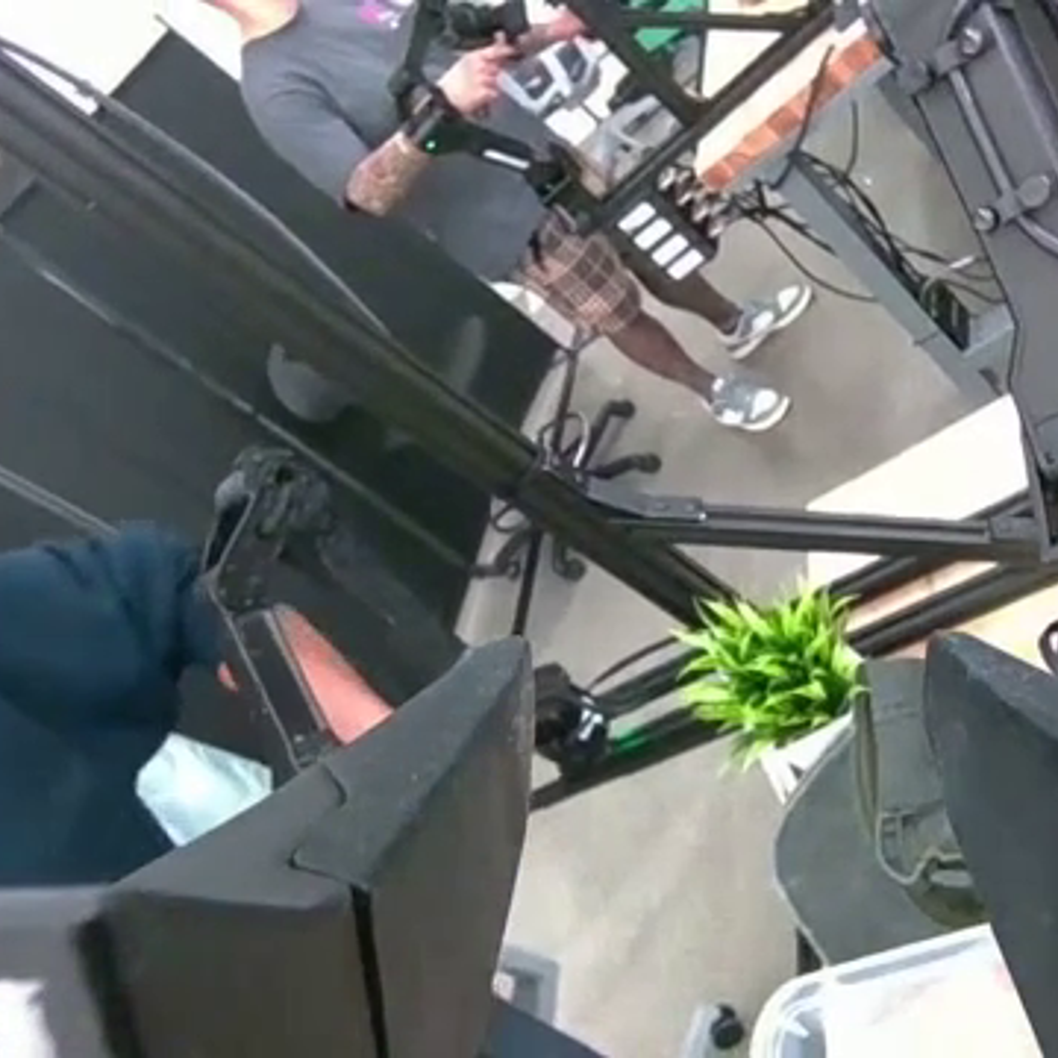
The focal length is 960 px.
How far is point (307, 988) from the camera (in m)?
0.052
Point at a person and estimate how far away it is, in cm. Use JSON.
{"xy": [468, 204], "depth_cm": 196.2}
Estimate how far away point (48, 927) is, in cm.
3.4
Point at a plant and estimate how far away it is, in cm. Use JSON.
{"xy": [777, 662], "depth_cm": 60.9}
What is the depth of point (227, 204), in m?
0.530
